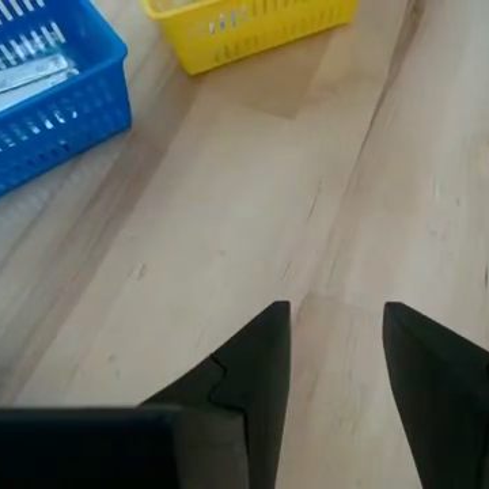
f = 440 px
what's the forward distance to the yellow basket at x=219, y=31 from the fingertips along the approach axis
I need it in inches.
Approximately 7.9 in
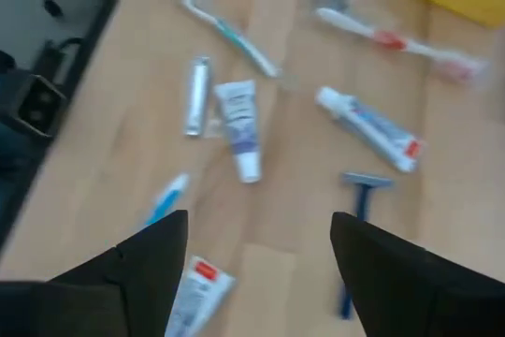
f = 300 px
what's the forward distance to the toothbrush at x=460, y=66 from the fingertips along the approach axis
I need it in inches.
Approximately 7.9 in
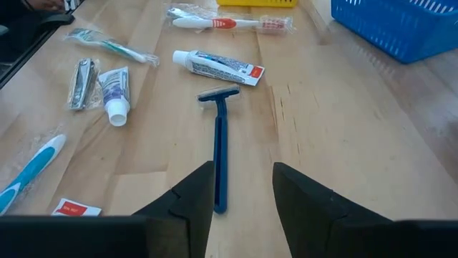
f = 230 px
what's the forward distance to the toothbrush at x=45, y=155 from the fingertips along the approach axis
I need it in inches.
Approximately 3.4 in
